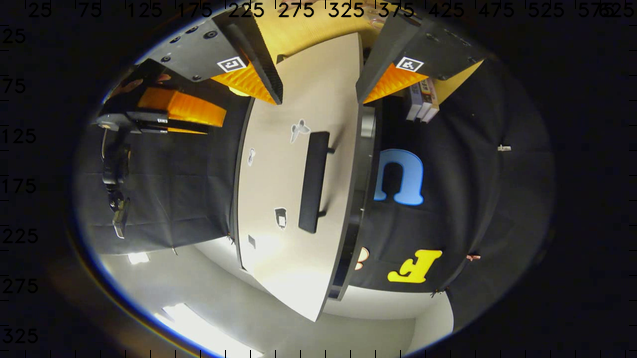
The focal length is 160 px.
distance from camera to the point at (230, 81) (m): 0.083
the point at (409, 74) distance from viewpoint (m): 0.076
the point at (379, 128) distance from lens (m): 0.323
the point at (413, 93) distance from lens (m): 0.362
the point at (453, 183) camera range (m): 0.610
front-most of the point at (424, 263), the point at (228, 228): point at (424, 263)
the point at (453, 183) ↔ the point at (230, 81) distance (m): 0.927
